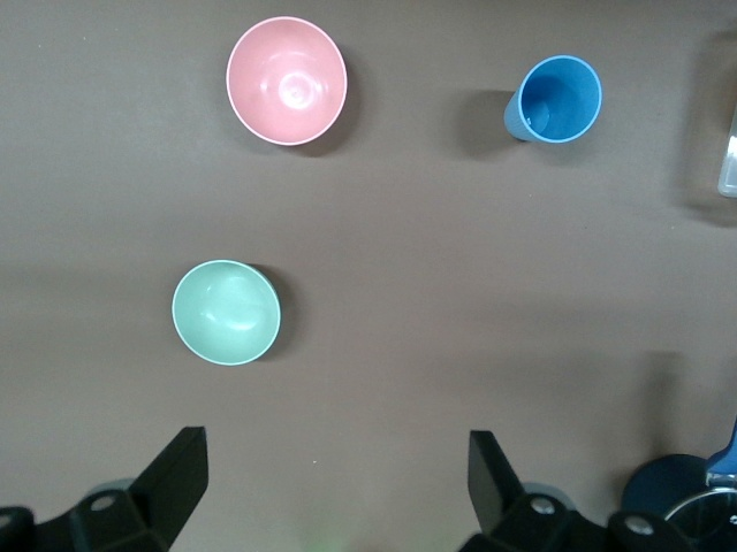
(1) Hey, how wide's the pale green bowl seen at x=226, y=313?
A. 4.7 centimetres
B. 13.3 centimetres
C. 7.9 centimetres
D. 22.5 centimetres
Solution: B.
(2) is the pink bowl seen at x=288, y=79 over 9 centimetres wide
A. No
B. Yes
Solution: B.
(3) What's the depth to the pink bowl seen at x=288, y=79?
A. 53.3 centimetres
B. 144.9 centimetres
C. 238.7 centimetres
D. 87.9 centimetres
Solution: A.
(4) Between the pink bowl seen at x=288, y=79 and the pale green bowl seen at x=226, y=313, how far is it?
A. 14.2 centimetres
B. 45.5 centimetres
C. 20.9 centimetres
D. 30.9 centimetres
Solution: D.
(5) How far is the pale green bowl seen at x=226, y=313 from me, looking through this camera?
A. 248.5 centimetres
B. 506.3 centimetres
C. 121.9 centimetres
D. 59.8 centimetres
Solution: D.
